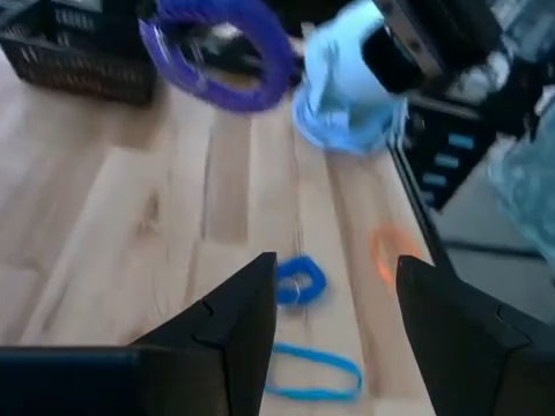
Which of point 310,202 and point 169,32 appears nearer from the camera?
point 169,32

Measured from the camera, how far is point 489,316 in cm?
6.6

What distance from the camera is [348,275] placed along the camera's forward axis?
0.321 meters

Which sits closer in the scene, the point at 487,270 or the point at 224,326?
the point at 224,326

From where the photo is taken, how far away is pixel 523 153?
201.7 cm

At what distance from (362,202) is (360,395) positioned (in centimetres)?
20.3

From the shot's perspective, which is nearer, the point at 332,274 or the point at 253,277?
the point at 253,277

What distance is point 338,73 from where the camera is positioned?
0.399 m

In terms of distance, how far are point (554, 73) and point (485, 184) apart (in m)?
1.932

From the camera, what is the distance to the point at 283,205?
367 mm

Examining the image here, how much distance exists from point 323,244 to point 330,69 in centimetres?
19.3

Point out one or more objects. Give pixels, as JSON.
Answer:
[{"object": "orange band", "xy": [386, 250]}, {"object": "flat blue band", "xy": [312, 370]}]

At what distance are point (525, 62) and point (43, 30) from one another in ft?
2.091

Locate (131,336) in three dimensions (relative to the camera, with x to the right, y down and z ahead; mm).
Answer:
(-93, 83, 246)

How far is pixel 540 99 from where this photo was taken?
547 mm

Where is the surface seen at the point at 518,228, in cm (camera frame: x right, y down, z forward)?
(134.4, 11.3, 198.5)

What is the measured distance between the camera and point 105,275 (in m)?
0.272

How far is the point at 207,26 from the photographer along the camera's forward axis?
0.109 metres
